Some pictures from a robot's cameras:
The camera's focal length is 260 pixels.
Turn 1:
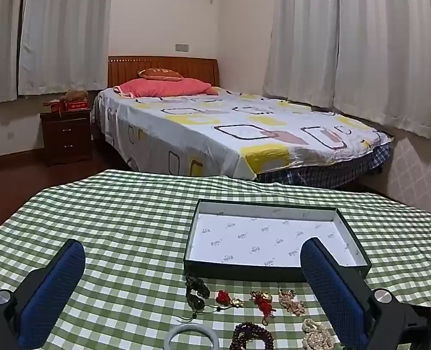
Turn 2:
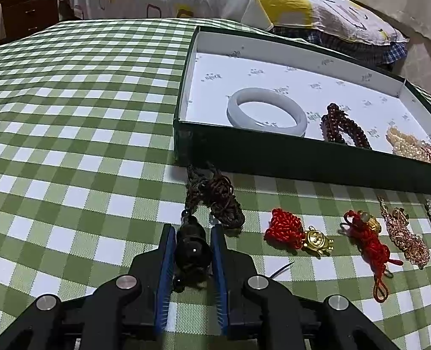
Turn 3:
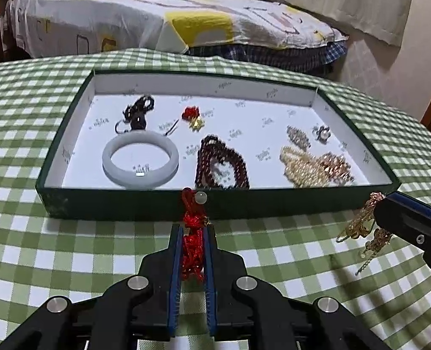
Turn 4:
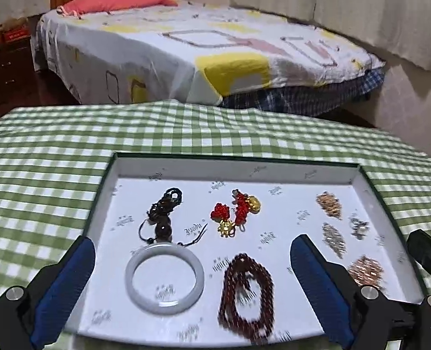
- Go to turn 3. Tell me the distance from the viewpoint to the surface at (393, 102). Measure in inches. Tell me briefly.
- Maybe 54.9in.
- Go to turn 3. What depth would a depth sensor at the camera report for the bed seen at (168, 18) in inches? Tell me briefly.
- Somewhere near 19.1in.
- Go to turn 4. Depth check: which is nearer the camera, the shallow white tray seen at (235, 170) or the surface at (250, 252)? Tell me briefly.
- The surface at (250, 252), it seems.
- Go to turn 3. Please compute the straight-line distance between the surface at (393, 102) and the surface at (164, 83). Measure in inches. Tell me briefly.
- Approximately 66.7in.
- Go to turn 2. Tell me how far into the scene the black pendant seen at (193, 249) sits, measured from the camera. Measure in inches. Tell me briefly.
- About 4.2in.
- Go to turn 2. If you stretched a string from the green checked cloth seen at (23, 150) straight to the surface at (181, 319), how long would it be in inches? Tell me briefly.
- Approximately 6.3in.
